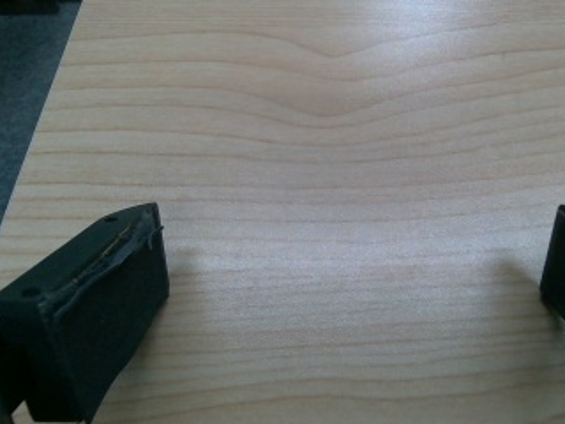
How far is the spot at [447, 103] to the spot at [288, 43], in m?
roughly 0.063 metres
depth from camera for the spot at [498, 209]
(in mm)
roughly 110 millimetres
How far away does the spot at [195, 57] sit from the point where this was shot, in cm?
roughly 14.6 centimetres
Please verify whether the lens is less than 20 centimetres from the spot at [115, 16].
yes
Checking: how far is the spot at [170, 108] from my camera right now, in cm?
roughly 13.7 centimetres
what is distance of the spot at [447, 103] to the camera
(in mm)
roughly 128 millimetres
